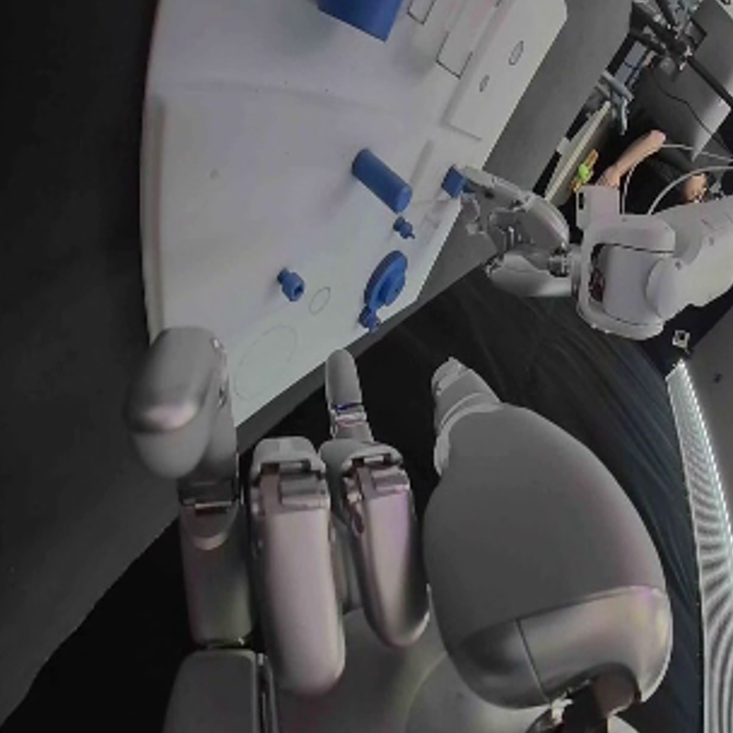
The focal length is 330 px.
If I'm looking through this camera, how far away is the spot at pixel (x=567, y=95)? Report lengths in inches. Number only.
17.5
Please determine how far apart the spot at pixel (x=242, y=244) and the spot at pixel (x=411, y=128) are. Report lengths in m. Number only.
0.146
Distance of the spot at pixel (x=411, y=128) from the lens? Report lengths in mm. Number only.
222
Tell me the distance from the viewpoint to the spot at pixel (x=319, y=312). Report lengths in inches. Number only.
11.5
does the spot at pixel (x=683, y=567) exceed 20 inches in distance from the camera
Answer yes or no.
Yes
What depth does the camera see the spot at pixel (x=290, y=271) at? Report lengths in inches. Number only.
8.0
